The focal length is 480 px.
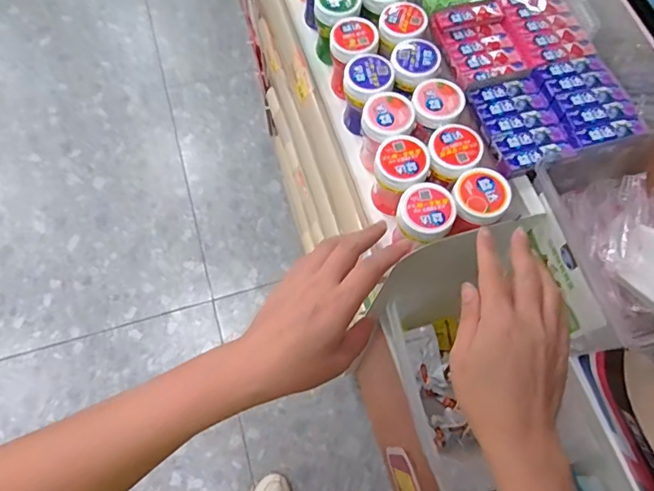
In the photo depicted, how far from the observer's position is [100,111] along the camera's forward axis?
1.643m

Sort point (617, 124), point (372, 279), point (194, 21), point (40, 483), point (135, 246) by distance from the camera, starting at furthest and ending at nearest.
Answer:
point (194, 21), point (135, 246), point (617, 124), point (372, 279), point (40, 483)

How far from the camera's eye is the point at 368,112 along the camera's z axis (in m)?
0.498

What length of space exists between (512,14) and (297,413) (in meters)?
1.039

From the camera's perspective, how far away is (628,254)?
453mm

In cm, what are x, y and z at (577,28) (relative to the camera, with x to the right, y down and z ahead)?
(28.1, -24.4, 53.6)

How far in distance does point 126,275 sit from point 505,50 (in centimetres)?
120.4

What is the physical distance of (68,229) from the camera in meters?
1.435

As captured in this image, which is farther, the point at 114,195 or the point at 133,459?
the point at 114,195

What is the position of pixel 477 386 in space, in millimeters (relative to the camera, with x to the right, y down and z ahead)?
(102, 95, 322)

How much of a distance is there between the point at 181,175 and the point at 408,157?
1213 mm

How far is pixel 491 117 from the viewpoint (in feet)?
1.639

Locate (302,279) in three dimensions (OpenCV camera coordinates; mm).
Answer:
(-19, 26, 360)

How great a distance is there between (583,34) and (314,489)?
1.113 meters

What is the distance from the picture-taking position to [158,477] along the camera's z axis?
1178mm

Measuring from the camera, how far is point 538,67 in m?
0.518

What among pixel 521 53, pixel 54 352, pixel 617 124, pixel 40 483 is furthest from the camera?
pixel 54 352

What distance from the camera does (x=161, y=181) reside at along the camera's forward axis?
1.543m

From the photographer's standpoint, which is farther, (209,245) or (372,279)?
(209,245)

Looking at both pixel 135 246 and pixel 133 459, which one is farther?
pixel 135 246

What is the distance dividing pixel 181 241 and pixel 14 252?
485 mm

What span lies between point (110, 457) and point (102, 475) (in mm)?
13

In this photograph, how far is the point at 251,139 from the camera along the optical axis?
5.211ft
